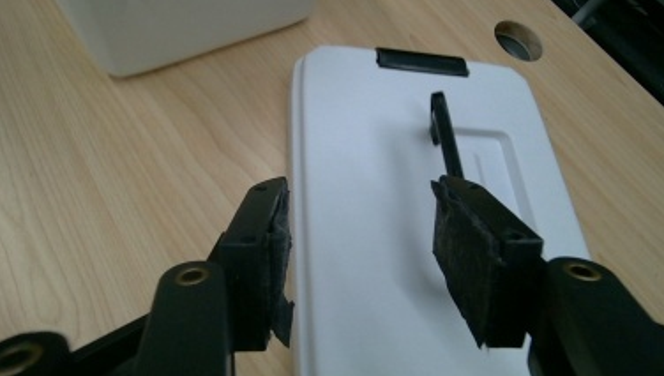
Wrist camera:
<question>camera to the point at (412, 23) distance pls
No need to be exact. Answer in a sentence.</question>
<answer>The camera's distance to the point at (412, 23) comes out to 33 centimetres.</answer>
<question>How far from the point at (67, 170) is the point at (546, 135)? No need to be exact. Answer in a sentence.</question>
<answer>As the crow flies, the point at (546, 135) to the point at (67, 170) is 31 centimetres.</answer>
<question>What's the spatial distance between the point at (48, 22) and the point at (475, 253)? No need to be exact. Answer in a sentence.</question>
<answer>The 3D distance between the point at (48, 22) and the point at (475, 253) comes to 29 centimetres.</answer>
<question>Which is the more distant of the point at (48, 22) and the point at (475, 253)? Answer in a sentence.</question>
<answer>Of the point at (48, 22) and the point at (475, 253), the more remote from the camera is the point at (48, 22).</answer>
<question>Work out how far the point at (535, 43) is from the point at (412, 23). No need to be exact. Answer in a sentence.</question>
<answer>Taking depth into account, the point at (535, 43) and the point at (412, 23) are 13 centimetres apart.</answer>
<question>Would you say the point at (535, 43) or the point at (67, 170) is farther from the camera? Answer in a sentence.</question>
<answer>Between the point at (535, 43) and the point at (67, 170), the more distant from the lens is the point at (535, 43).</answer>
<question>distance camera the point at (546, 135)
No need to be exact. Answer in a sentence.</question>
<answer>From where the picture was taken, the point at (546, 135) is about 27 centimetres away.</answer>
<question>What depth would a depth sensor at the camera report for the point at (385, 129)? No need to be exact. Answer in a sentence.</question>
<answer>Along the camera's viewing axis, the point at (385, 129) is 24 centimetres out.</answer>
